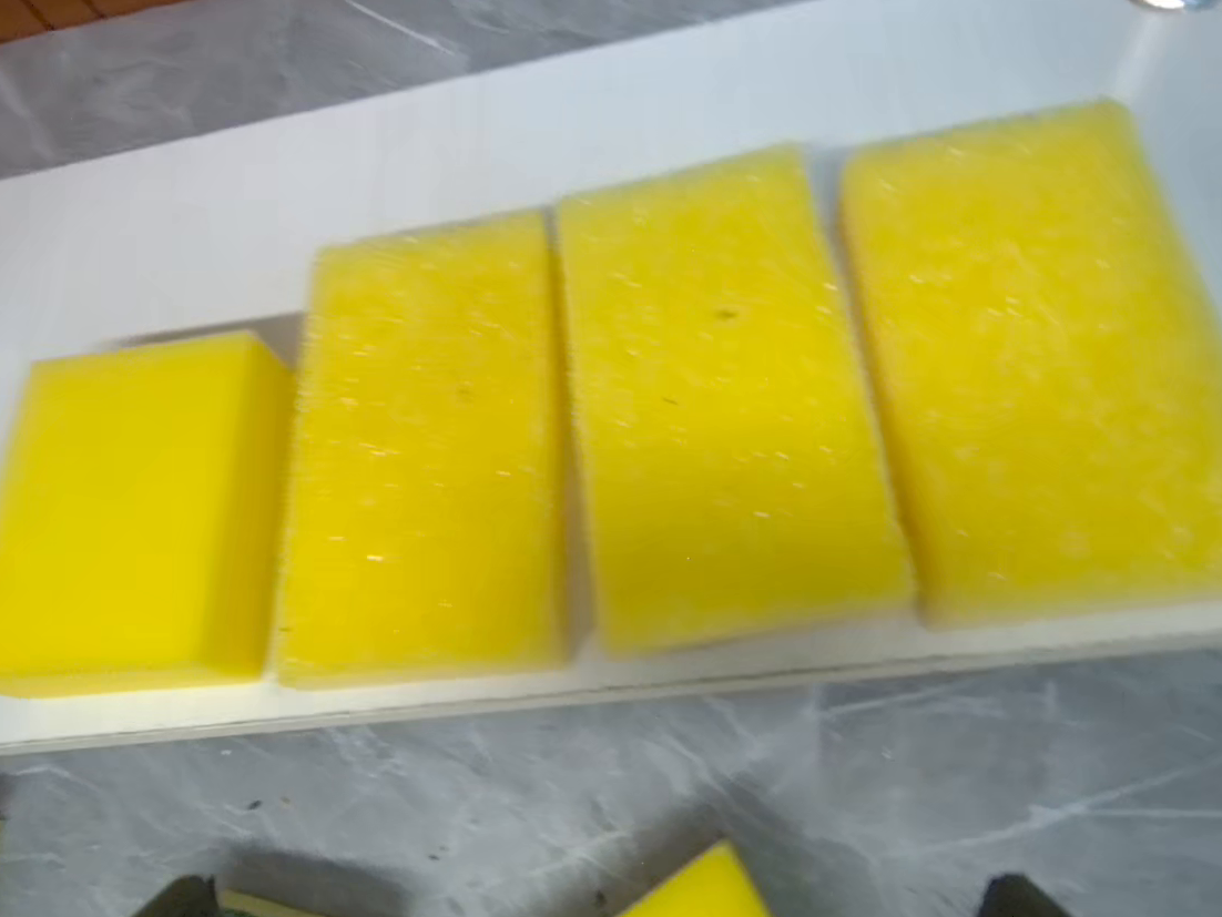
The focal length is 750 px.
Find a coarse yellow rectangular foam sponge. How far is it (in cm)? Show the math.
Position in the image: (725, 424)
Endpoints: (669, 176), (761, 629)
Size in pixels = √((761 - 669)² + (629 - 176)²) = 462 px
True size ≈ 11.2 cm
Distance from the camera = focal length · true size / size in pixels = 750 · 11.2 / 462 = 18.2 cm
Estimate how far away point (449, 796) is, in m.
0.240
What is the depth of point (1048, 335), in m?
0.165
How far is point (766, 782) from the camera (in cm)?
22.5
